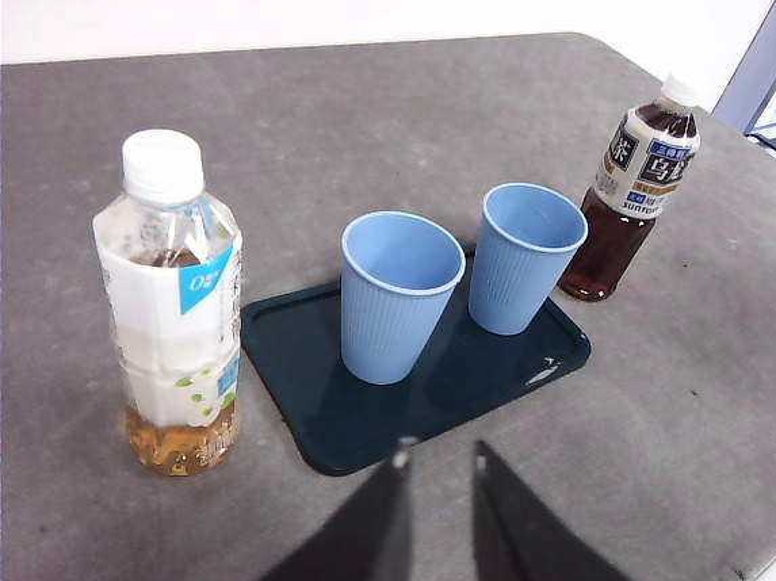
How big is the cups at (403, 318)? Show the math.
True span ≈ 12.0 cm
Edges: (403, 213), (403, 377)
Apparent span = 377 - 213 = 164 px
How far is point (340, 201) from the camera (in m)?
0.614
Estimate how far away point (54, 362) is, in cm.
41.6
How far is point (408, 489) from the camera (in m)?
0.411
